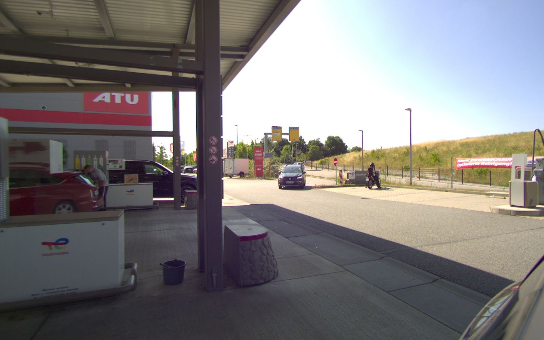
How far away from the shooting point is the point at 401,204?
11.2m

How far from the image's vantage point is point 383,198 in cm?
1364

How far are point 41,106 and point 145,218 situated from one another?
24.2 m

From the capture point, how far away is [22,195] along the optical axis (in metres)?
6.44

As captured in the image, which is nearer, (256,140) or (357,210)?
(357,210)

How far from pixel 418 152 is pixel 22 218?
177 ft

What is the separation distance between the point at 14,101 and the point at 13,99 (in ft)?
0.62

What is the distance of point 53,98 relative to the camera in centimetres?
2511

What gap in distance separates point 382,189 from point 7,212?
683 inches

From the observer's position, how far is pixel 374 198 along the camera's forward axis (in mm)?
13541

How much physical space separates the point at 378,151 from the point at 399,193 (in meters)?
45.4

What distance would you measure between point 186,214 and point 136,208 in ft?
6.43

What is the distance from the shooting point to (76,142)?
2576cm

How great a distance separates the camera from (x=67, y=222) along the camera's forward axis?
6.76 metres

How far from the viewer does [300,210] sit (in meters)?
9.66

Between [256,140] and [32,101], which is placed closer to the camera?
[32,101]

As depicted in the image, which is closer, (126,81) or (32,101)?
(126,81)

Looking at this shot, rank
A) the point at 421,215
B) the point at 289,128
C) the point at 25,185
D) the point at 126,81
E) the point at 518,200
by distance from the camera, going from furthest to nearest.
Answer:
1. the point at 289,128
2. the point at 518,200
3. the point at 421,215
4. the point at 25,185
5. the point at 126,81

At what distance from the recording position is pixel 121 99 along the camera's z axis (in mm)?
27138

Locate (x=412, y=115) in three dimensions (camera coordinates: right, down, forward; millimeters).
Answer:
(9714, -3332, 18881)

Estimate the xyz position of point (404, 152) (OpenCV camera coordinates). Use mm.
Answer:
(25575, -2635, 52699)

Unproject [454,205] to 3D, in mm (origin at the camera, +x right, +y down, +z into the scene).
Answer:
(6937, 1376, 10468)

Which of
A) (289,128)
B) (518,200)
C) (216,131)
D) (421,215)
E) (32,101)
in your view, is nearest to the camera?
(216,131)
